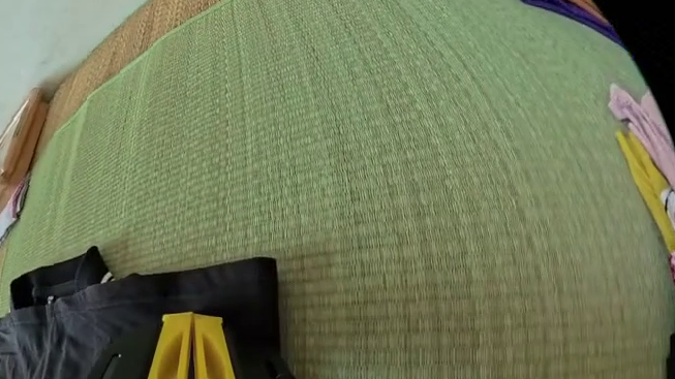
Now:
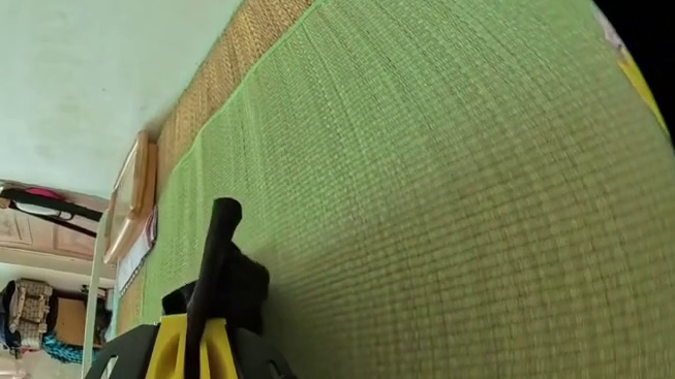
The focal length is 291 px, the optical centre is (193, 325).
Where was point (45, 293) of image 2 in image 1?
out of view
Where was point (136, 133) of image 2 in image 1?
[30, 89]
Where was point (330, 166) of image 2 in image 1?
[206, 157]
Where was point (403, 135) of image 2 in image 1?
[302, 135]
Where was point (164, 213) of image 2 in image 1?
[35, 182]
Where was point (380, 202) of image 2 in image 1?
[253, 211]
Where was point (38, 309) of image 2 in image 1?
out of view
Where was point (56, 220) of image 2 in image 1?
out of view
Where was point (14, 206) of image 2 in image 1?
out of view
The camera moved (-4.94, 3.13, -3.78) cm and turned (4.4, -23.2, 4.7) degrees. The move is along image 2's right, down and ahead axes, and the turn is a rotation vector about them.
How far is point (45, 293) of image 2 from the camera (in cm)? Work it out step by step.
In image 1: out of view, so can't triangulate
Depth ≈ 217.0 cm
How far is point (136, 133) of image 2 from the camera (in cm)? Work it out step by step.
In image 1: (30, 89)
Lens distortion: too large to triangulate
Depth ≈ 83.1 cm
